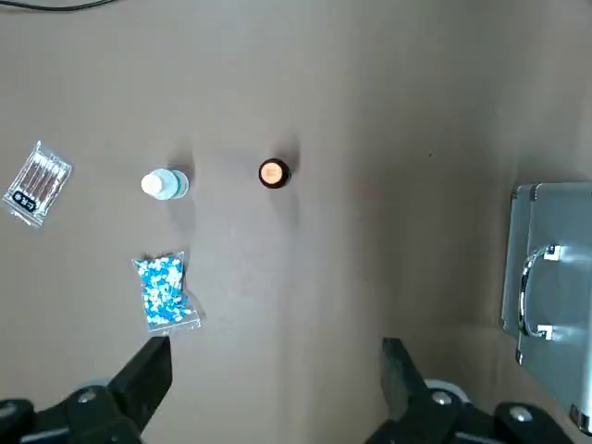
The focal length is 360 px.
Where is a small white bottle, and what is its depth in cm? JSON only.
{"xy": [163, 184], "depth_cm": 51.4}
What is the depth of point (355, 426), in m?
0.638
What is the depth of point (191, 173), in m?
0.595
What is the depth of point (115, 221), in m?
0.607
